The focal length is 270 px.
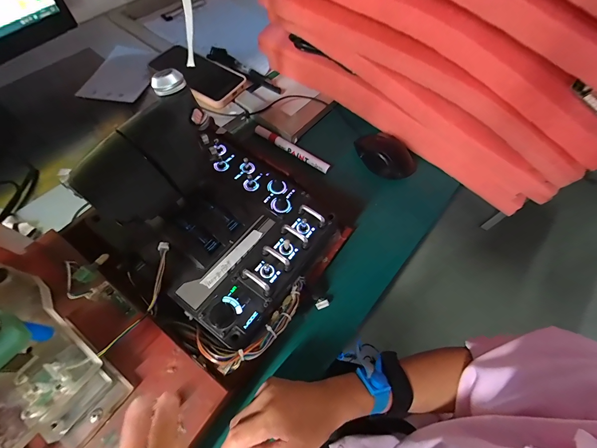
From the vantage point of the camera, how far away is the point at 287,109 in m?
0.483

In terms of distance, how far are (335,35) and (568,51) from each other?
260mm

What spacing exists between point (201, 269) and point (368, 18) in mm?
360

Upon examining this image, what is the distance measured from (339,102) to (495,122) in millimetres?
241

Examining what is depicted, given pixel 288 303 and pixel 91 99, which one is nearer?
pixel 288 303

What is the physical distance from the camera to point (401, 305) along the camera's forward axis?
159.1 centimetres

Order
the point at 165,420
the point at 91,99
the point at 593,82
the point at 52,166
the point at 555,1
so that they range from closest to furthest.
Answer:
the point at 165,420 < the point at 555,1 < the point at 593,82 < the point at 52,166 < the point at 91,99

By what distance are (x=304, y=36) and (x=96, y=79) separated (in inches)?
14.12

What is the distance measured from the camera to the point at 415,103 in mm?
379

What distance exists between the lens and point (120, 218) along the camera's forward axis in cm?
26.5

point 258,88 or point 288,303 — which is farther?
point 258,88

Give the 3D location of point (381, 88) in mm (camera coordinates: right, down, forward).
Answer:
(122, -198, 399)

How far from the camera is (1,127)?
41.8 centimetres

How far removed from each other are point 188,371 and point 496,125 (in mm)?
422

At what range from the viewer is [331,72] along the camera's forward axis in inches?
17.43

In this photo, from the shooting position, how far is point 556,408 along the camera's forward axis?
0.200m

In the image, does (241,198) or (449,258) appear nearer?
(241,198)

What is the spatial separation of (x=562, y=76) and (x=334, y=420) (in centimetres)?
40.2

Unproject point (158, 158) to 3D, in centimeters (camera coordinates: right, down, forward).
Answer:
(-14.3, -6.6, 27.8)

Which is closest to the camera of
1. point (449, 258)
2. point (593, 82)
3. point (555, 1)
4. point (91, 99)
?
point (555, 1)

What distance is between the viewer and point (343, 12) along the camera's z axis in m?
0.353

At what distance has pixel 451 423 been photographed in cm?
26.5

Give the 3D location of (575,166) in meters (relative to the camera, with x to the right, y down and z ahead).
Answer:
(0.312, -0.065, 0.307)
